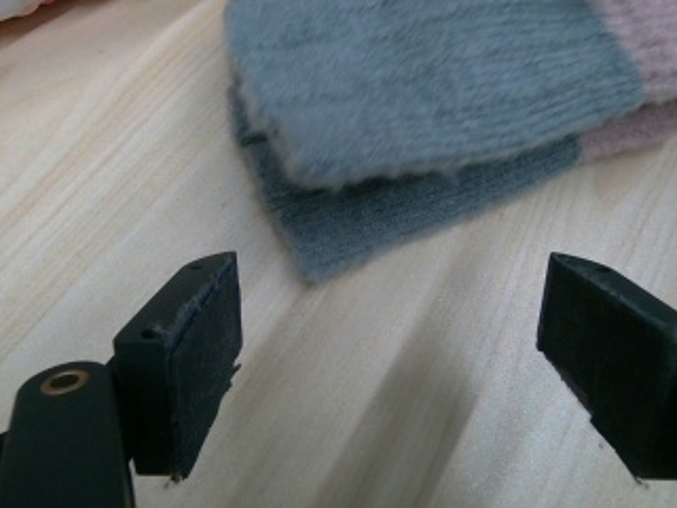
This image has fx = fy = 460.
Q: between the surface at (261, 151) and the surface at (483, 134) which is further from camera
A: surface at (261, 151)
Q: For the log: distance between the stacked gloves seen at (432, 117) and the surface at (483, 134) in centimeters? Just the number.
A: 1.3
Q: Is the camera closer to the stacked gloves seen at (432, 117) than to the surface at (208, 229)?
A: Yes.
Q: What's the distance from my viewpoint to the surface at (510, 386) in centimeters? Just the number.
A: 12.0
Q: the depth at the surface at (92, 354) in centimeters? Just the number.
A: 11.5
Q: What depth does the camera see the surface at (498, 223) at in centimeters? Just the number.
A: 14.0
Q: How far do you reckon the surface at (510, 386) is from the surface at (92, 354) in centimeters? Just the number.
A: 10.7
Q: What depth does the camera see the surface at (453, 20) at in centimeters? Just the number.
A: 11.9
